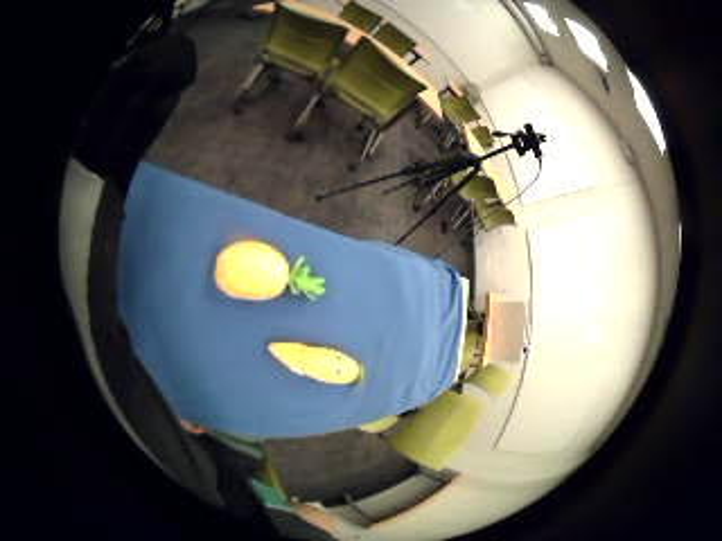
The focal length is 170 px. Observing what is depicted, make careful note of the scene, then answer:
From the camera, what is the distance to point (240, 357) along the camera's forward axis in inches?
8.46

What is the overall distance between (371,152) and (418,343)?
1.459 m

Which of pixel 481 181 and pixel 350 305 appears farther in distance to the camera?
pixel 481 181

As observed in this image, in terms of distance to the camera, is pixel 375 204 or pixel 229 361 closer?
pixel 229 361

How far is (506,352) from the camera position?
0.787 m

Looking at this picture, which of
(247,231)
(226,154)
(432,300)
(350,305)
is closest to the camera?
(247,231)

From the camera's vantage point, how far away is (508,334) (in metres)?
0.802

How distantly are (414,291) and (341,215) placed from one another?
84.6 centimetres

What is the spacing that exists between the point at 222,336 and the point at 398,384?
43.3 centimetres

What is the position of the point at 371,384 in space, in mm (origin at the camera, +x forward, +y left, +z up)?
(352, -11, -300)

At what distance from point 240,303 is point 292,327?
9.9 centimetres

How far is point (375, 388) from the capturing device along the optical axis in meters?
0.356

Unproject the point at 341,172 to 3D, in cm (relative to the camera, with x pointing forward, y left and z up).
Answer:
(116.7, 18.4, 65.1)

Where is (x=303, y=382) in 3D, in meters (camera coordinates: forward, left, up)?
(0.268, 0.121, -0.234)

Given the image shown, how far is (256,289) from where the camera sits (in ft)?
0.649

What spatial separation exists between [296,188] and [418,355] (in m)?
1.074

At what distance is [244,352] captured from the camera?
221mm

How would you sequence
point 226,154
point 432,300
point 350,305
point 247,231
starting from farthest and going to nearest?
point 226,154, point 432,300, point 350,305, point 247,231

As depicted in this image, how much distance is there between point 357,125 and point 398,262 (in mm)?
1493

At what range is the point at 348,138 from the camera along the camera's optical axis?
122.1 cm

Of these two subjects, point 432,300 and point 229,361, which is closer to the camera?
point 229,361

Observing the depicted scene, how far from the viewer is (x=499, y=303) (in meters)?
0.887

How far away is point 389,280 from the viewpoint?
16.42 inches
